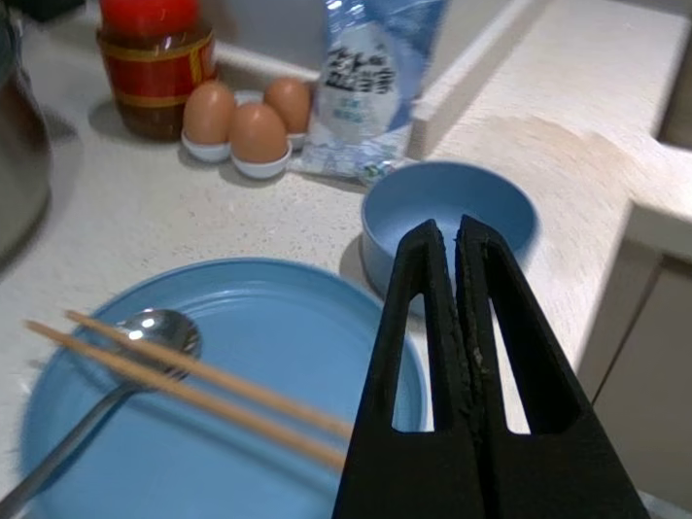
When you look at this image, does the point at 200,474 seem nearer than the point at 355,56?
Yes

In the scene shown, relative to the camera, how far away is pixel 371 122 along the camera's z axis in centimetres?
45.5

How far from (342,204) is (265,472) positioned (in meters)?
0.217

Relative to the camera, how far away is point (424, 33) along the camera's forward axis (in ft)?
1.451

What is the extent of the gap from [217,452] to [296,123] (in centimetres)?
25.8

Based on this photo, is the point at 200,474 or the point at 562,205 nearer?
the point at 200,474

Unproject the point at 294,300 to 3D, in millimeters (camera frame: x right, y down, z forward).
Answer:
(-30, 25, 382)

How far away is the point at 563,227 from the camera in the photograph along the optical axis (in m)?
0.452

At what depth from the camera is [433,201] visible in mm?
432

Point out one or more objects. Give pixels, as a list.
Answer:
- long-handled spoon (86, 424)

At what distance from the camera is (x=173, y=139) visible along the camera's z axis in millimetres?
527

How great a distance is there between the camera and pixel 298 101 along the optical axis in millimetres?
478

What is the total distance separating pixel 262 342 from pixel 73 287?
13.3 centimetres

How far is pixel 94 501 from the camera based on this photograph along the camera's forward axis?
296 mm

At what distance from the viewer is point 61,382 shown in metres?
0.336

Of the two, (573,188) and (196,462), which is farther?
(573,188)

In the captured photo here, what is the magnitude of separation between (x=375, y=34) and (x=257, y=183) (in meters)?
0.140

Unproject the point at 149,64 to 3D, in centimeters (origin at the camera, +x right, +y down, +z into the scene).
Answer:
(-14.4, -14.3, 47.6)
